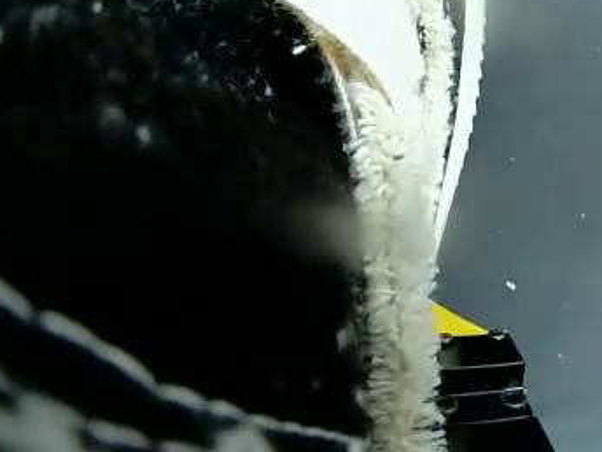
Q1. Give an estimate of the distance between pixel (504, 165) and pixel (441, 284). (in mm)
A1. roughly 53 mm

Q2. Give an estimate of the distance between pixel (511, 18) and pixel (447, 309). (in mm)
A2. roughly 118 mm

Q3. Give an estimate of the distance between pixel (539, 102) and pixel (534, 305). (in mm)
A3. roughly 86 mm

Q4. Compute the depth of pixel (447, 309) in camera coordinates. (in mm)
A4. roughly 141 mm

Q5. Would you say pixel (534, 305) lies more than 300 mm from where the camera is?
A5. no

